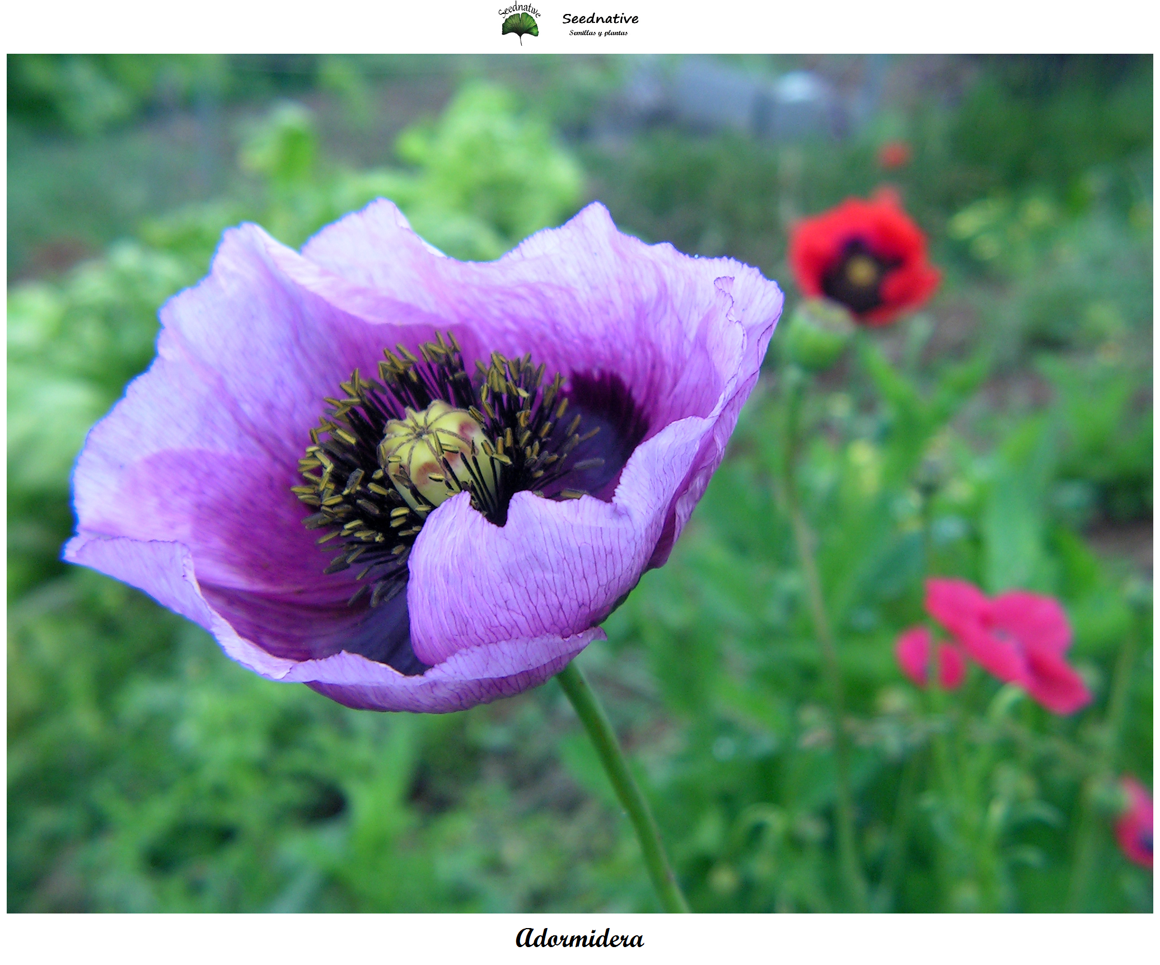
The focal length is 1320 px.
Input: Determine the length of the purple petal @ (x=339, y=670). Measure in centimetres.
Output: 5.3 cm.
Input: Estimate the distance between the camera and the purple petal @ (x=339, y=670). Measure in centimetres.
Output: 13.9 cm.
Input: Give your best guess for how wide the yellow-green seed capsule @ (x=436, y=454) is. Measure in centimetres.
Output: 1.3 cm.
